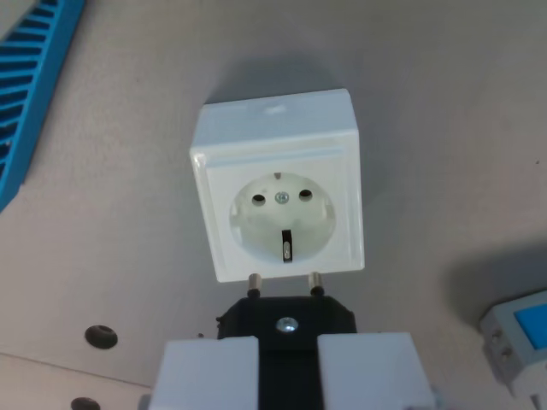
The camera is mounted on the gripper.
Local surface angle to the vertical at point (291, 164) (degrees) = 77°
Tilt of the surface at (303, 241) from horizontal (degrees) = 70°
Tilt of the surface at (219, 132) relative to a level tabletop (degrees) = 88°
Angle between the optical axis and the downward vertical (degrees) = 29°
